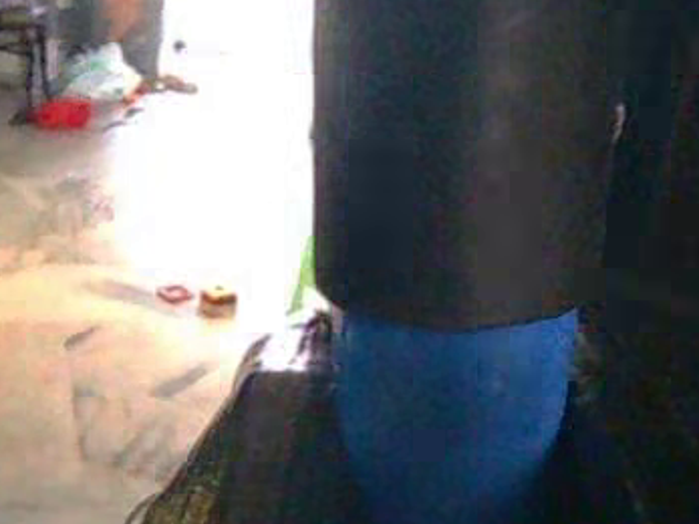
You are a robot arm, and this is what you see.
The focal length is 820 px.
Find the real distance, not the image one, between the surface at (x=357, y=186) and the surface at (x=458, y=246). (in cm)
0.9 cm
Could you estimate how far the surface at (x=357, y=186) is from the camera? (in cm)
6.3 cm
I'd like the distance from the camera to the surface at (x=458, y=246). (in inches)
2.4 in
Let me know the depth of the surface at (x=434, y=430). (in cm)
6.5 cm
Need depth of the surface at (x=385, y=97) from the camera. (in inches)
2.4 in
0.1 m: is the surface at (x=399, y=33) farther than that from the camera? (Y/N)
N
